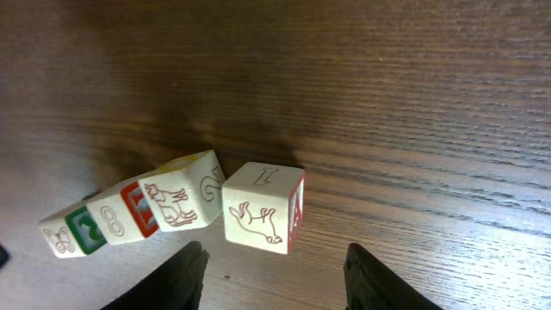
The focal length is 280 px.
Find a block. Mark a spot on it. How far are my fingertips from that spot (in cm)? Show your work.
Where the fingertips would meet: at (272, 256), depth ≈ 9.5 cm
Block: at (263, 190), depth ≈ 11.7 cm
Forward = object depth − fingertip depth = 11.7 − 9.5 = 2.2 cm
Right of the fingertips ≈ -0.4 cm
Down from the fingertips ≈ -2.0 cm
Straight-line distance = √(forward² + right² + down²) = √(2.2² + (-0.4)² + (-2.0)²) = 3.0 cm
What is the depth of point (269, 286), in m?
0.173
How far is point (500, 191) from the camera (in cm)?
11.3
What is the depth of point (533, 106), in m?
0.101
